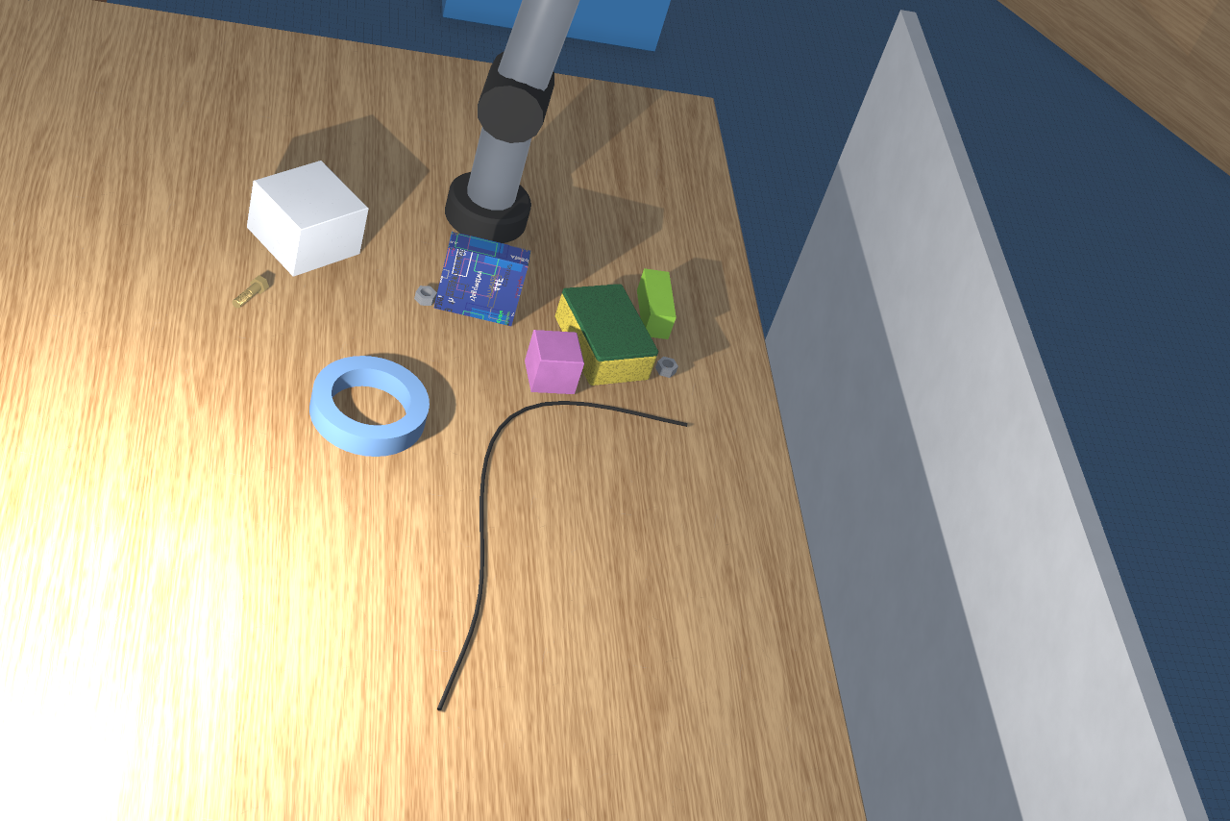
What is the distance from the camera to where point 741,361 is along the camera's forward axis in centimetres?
196.7

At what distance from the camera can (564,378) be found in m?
1.847

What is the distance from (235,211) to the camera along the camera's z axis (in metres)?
1.938

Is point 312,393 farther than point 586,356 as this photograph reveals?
No

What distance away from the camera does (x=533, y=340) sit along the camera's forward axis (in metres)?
1.852

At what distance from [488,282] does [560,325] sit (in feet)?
0.321

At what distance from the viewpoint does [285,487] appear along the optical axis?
5.527 feet

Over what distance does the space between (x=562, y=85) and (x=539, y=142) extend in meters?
0.130

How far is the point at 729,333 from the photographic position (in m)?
1.996

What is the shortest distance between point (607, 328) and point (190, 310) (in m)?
0.415

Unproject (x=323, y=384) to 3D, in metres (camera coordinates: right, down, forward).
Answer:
(-0.277, -0.025, 1.756)

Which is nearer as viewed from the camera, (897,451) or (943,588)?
(943,588)

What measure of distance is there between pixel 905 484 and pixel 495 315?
514 mm

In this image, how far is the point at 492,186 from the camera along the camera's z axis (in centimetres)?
196.8

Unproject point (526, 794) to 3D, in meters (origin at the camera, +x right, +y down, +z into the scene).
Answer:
(-0.073, 0.314, 1.514)

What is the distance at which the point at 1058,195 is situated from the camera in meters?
3.616
